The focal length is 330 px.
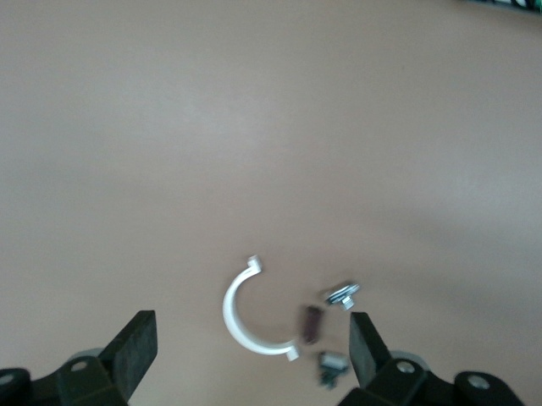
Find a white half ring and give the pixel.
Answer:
(230, 316)

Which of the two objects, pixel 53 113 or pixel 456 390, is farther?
pixel 53 113

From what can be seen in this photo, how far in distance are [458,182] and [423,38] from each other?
23.8cm

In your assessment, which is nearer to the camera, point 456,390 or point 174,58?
point 456,390

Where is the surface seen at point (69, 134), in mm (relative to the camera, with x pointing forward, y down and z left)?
(607, -135, 380)

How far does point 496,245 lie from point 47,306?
0.852m

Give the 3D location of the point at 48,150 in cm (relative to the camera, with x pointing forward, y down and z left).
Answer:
(61.6, -10.7, 42.6)

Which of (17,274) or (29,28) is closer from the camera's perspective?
(29,28)

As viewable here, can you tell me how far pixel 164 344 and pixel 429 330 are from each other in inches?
19.51

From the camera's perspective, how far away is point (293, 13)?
53.4 cm

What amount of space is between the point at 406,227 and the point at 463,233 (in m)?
0.095

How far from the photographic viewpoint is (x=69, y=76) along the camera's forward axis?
1.945ft

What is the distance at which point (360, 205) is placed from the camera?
562 millimetres

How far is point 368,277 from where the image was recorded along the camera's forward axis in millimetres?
575

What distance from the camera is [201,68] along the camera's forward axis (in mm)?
563

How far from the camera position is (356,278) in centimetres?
57.8

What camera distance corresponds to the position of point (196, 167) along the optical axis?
587mm

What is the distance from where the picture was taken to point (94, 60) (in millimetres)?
583
